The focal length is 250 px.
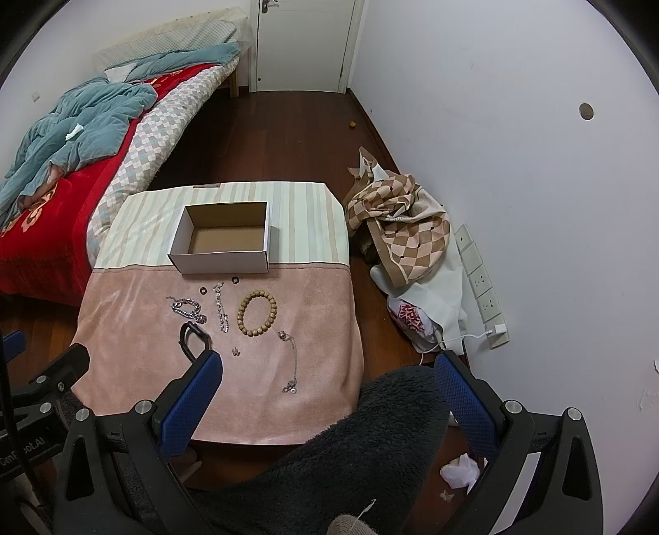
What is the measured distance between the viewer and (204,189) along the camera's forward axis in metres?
0.552

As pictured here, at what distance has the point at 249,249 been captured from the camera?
1.587 ft

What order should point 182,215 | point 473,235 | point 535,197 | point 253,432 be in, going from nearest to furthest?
point 253,432
point 182,215
point 535,197
point 473,235

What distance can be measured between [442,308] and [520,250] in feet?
1.025

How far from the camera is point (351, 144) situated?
4.928ft

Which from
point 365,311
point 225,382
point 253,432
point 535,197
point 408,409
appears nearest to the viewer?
point 408,409

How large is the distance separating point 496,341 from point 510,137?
63.2cm

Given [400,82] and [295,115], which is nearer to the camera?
[400,82]

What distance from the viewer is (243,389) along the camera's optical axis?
0.360m

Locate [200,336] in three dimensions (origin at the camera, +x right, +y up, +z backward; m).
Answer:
(-0.217, -0.095, -0.387)

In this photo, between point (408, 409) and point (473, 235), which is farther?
point (473, 235)

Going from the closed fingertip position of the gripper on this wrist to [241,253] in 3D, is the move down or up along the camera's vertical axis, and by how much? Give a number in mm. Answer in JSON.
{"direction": "up", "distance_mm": 81}

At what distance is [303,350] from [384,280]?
22.97 inches

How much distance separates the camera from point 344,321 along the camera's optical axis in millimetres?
442

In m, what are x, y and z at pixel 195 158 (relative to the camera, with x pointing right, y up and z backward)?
(-0.811, 0.744, -1.270)

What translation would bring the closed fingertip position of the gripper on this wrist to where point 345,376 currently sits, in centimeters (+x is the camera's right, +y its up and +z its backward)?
(2.9, -12.3, -26.8)

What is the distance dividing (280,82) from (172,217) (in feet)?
7.120

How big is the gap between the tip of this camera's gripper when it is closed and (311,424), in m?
0.288

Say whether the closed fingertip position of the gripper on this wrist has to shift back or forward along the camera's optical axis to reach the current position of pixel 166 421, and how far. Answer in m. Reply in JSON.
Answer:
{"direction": "back", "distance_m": 0.071}

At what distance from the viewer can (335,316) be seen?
17.41 inches

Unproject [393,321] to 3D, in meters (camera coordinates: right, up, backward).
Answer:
(0.250, -0.157, -0.931)

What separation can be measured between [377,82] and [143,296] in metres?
1.832

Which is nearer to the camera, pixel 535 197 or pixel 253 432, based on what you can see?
pixel 253 432

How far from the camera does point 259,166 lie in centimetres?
127.7

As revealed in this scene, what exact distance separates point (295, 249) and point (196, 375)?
0.428m

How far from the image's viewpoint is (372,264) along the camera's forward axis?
102.6cm

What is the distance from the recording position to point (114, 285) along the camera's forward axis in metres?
0.397
